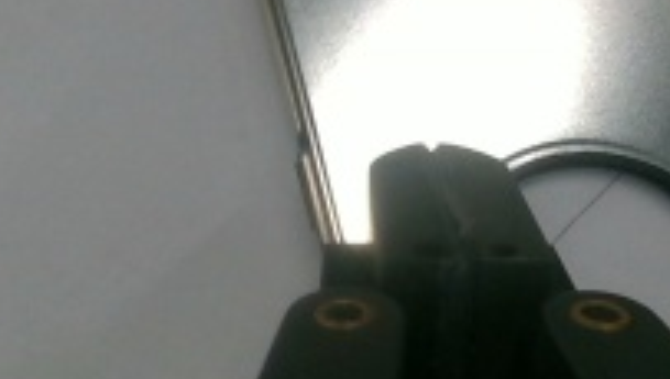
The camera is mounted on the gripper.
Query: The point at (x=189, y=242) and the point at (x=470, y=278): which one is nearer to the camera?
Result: The point at (x=470, y=278)
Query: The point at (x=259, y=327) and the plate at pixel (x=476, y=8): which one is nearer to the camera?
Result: The point at (x=259, y=327)
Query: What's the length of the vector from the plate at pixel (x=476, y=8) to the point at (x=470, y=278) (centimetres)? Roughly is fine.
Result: 6 cm
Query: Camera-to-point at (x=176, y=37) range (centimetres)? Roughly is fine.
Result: 13 cm
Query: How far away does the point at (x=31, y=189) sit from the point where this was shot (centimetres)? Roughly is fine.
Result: 12 cm
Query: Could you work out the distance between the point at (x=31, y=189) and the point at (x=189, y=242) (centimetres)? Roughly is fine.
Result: 3 cm
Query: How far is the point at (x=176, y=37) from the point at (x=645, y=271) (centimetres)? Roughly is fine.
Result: 9 cm
